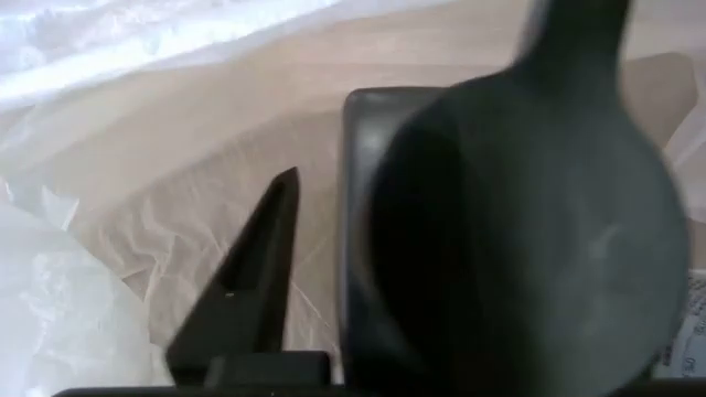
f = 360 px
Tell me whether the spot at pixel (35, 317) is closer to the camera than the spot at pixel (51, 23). yes
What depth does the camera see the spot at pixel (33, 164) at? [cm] That's 15.4 centimetres.
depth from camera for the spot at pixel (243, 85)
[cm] About 16.0 centimetres from the camera.
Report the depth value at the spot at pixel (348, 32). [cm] Somewhere near 16.3 centimetres.
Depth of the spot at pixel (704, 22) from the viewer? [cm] 16.3 centimetres, roughly.
